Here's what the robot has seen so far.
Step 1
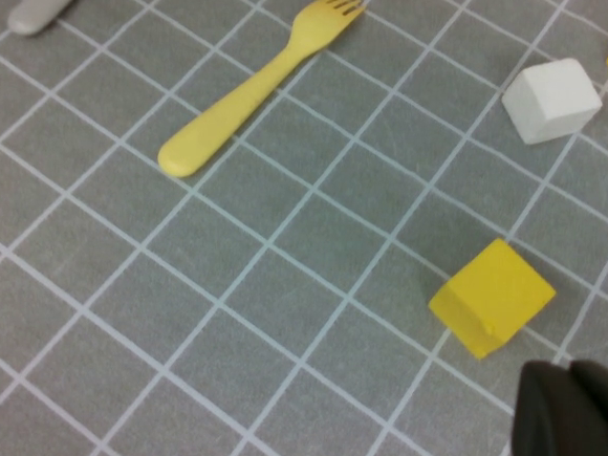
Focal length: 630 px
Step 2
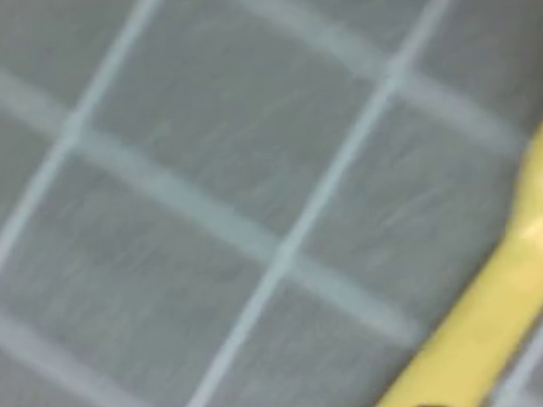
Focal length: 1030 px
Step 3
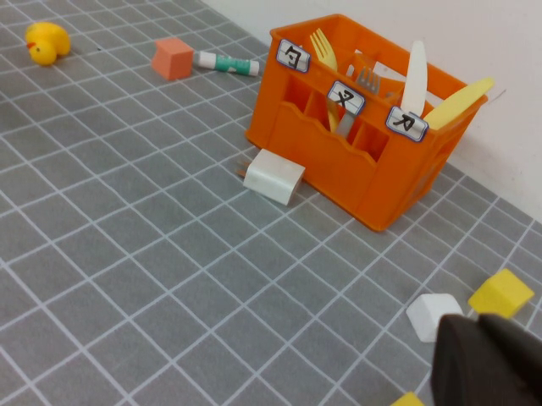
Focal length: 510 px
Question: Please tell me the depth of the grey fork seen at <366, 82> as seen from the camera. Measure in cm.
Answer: 50.7 centimetres

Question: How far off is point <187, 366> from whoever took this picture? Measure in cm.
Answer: 40.5 centimetres

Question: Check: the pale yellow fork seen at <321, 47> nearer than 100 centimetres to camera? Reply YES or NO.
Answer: YES

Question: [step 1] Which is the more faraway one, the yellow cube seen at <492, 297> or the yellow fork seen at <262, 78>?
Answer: The yellow fork

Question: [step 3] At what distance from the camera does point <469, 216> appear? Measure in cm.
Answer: 66.3 centimetres

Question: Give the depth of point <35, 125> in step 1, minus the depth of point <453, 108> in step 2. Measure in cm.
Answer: 13.4 centimetres

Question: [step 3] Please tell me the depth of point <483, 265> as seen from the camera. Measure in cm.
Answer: 59.9 centimetres

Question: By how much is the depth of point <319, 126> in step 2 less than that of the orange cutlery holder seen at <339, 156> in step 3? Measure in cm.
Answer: 32.2 centimetres

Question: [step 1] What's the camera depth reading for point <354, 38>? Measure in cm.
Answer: 41.0 centimetres

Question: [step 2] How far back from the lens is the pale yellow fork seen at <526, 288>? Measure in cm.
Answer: 22.2 centimetres

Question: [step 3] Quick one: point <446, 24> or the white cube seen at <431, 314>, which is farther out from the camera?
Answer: Point <446, 24>

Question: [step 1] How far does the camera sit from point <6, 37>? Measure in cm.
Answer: 39.2 centimetres

